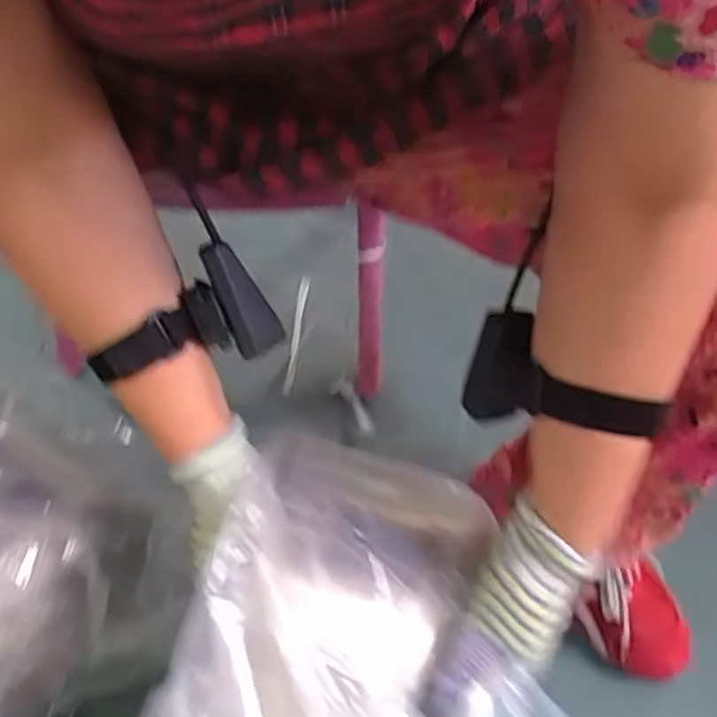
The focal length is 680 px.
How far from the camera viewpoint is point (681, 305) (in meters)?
0.328

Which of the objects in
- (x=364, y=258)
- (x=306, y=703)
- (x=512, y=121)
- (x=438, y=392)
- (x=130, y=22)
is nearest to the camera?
(x=130, y=22)

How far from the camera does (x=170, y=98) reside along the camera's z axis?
36.0cm

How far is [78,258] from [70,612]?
0.244 metres

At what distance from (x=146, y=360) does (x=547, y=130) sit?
25.9 cm

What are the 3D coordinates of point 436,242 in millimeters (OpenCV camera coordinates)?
(96, -142, 832)

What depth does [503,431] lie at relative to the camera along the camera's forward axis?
29.11 inches

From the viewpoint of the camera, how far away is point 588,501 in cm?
37.8

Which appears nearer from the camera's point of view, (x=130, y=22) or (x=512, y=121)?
(x=130, y=22)

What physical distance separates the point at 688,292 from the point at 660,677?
42.1 cm

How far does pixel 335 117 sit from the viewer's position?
0.367 metres

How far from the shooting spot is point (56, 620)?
44.3cm

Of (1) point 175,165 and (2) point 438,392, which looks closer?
(1) point 175,165

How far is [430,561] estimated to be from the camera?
415 millimetres

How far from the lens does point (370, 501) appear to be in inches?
17.53

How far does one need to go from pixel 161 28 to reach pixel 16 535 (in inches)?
13.37

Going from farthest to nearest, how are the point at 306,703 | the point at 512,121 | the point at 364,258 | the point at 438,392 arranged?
the point at 438,392 → the point at 364,258 → the point at 512,121 → the point at 306,703

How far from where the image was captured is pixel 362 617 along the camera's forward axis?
1.262 feet

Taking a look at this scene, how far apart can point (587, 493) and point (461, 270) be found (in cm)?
47.2

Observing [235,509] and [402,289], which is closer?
[235,509]

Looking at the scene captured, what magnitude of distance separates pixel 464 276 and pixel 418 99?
0.452 meters

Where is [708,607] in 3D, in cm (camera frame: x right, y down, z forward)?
(32.4, 23.0, 62.6)

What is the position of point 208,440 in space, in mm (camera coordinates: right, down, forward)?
(-88, 48, 396)
